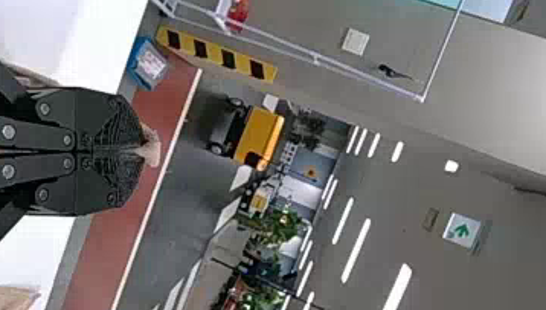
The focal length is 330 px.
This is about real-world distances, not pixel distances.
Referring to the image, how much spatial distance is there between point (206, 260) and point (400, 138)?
5.35 m

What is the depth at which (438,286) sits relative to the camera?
10.076 feet

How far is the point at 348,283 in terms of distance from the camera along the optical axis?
19.617 ft

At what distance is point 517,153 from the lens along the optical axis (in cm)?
179.7

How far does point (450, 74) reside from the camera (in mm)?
1831

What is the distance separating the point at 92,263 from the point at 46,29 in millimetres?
2507

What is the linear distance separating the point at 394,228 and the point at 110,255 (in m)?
3.74

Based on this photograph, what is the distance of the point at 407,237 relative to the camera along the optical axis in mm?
4195

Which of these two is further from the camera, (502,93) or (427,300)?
(427,300)

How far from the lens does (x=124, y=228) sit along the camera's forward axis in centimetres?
272.1

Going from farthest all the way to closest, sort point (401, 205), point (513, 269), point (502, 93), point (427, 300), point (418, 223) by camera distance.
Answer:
point (401, 205), point (418, 223), point (427, 300), point (513, 269), point (502, 93)

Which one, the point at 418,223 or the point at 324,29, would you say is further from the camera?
the point at 418,223

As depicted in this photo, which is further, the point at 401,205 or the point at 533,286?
the point at 401,205

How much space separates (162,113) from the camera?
8.548ft

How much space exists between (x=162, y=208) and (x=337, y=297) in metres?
4.26

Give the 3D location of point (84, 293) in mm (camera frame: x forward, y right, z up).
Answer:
(2459, -1451, -1071)

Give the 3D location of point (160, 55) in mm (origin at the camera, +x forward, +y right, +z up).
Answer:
(1908, -663, 586)

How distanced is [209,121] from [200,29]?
1.96 meters

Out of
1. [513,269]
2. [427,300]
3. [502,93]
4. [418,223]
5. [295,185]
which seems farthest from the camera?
[295,185]

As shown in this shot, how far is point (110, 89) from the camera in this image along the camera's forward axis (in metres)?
0.52

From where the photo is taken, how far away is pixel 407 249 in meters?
4.05

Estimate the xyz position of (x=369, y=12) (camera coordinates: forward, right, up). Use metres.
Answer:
(1.879, 0.544, 0.801)

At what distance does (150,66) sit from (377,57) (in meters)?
1.30
